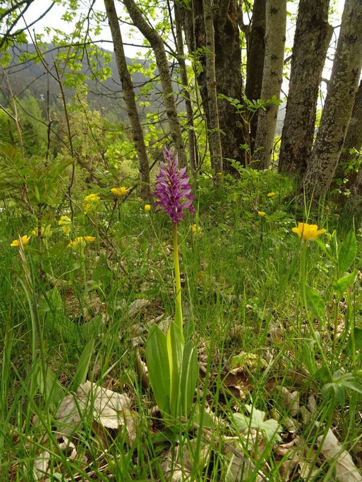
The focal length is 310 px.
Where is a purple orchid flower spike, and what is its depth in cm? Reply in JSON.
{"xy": [172, 188], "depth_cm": 36.2}
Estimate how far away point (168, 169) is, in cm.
36.3
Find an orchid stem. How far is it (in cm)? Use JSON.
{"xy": [177, 278], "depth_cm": 35.9}
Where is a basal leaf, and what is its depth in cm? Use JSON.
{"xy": [158, 368], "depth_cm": 34.5}
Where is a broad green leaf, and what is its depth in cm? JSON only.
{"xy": [174, 366], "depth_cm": 33.9}
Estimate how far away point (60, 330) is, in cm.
44.5
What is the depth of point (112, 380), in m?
0.429
